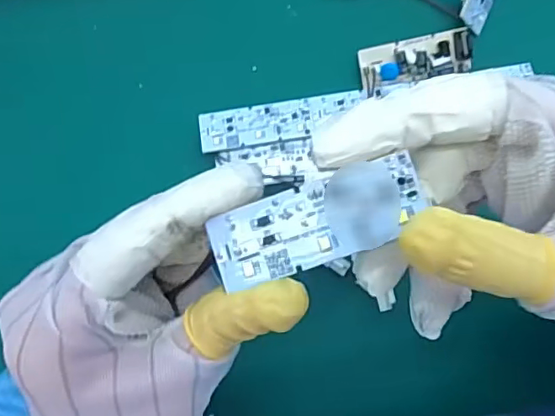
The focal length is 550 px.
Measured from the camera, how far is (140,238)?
0.508 feet

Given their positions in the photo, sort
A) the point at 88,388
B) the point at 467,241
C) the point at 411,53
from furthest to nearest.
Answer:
1. the point at 411,53
2. the point at 88,388
3. the point at 467,241

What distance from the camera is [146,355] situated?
0.17 metres

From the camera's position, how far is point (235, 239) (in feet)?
0.54

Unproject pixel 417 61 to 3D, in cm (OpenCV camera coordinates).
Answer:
(8.1, -8.4, 31.0)

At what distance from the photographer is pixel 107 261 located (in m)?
0.15

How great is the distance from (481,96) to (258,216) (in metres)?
0.07

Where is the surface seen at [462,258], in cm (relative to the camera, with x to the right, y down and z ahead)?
(4.8, 1.3, 14.3)

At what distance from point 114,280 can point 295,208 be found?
0.181 feet

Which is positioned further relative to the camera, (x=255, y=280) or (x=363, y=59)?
(x=363, y=59)

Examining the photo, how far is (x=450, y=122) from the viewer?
152 millimetres

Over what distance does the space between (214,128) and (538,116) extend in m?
0.19

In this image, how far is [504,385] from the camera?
38.7 centimetres

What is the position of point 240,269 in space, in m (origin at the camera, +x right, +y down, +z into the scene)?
(-0.011, 0.018, 0.164)

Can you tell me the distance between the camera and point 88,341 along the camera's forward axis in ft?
0.52

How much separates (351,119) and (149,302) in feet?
0.30

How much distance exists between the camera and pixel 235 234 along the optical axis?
164 mm

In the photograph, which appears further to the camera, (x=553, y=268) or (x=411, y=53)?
(x=411, y=53)

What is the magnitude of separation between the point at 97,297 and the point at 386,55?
225 millimetres

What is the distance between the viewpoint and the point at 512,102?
0.15 metres

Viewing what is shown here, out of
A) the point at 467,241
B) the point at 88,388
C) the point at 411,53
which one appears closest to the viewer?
the point at 467,241

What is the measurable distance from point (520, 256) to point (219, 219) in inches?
3.30
